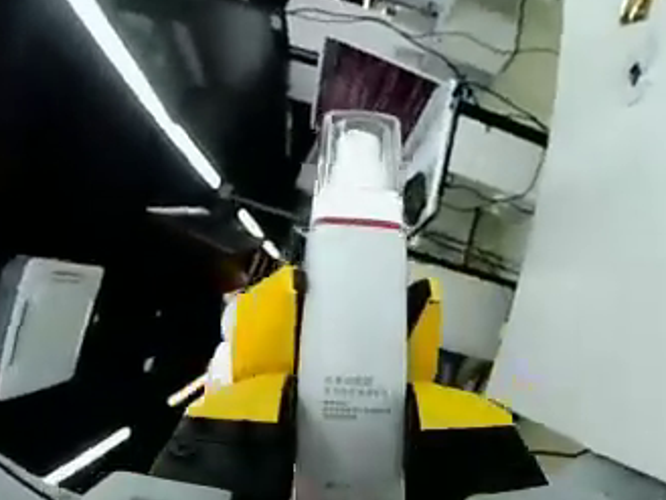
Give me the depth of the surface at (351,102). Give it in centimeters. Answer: 83.7 cm from the camera.
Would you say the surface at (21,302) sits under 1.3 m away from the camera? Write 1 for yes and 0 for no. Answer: 0
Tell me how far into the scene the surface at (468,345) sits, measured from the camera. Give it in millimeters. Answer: About 1823 mm.
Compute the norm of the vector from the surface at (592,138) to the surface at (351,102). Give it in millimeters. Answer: Around 537 mm, point to point.
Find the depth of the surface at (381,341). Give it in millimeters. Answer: The depth is 111 mm.
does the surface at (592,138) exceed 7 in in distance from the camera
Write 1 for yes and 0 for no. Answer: 1
